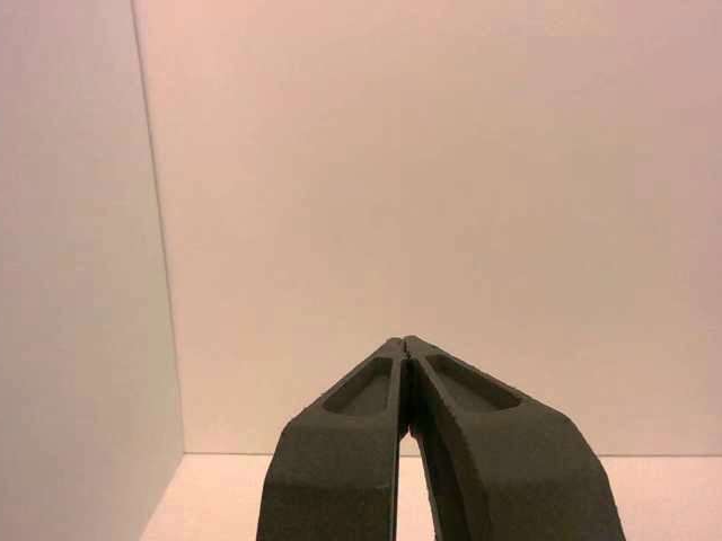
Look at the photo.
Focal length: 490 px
Q1. Which is closest to the camera between the spot at <211, 274> and the spot at <388, 85>?
A1. The spot at <388, 85>.

Q2. Which is nearer in depth, the spot at <476, 65> or the spot at <263, 382>?
A2. The spot at <476, 65>.

Q3. What's the depth to the spot at <557, 241>?
A3. About 53.3 cm.

Q4. Tell me if the spot at <524, 309> is beyond 100 cm from the camera. Return a boolean.
A4. False

Q5. Roughly how far is the spot at <557, 241> from the spot at <388, 85> in the actual scene?
A5. About 24.9 cm.

